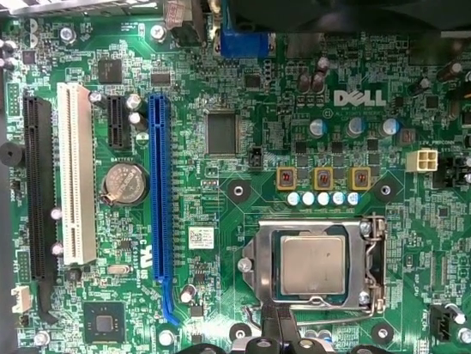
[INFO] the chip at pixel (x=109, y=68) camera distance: 171 mm
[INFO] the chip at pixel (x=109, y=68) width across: 12 mm
